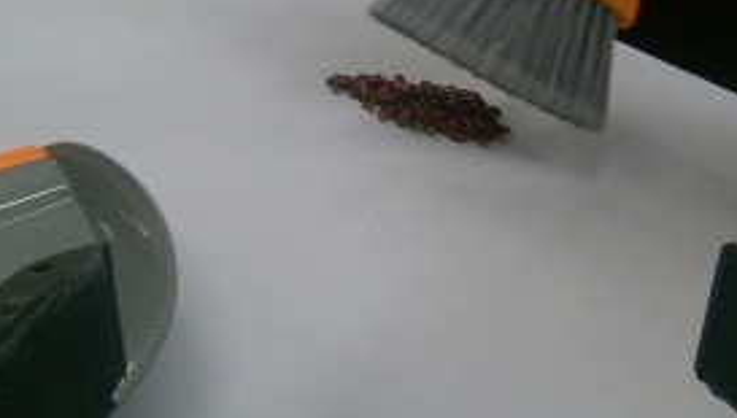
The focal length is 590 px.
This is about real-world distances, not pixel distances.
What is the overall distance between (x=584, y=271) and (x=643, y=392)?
0.223ft

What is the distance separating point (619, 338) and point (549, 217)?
8.0 cm

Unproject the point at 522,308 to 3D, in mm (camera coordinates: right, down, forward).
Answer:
(65, 42, 247)

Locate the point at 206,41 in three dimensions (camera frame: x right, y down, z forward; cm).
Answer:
(-10.2, -10.4, 37.1)

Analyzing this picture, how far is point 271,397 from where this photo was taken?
0.18 meters

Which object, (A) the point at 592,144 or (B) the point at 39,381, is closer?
(B) the point at 39,381

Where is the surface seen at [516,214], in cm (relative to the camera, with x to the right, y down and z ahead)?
(7.6, 0.3, 30.4)

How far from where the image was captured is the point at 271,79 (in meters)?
0.35

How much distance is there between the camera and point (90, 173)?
0.724 ft

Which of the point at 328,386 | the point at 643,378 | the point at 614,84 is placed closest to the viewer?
the point at 328,386

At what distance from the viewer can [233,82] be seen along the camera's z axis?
339mm

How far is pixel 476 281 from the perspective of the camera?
253 mm

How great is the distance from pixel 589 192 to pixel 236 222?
20.5 cm

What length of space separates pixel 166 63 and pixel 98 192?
0.468ft

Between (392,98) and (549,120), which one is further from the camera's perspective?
(549,120)

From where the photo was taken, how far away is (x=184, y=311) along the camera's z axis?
20.1cm

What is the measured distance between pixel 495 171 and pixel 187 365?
0.21m

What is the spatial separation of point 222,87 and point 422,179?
123mm

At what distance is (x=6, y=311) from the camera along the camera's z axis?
0.06 m

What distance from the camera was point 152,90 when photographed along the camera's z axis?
0.31 metres

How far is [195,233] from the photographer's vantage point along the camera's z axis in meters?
0.23

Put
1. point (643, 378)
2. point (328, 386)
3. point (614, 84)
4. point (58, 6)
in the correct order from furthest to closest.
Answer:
point (614, 84), point (58, 6), point (643, 378), point (328, 386)

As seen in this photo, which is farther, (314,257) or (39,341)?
(314,257)
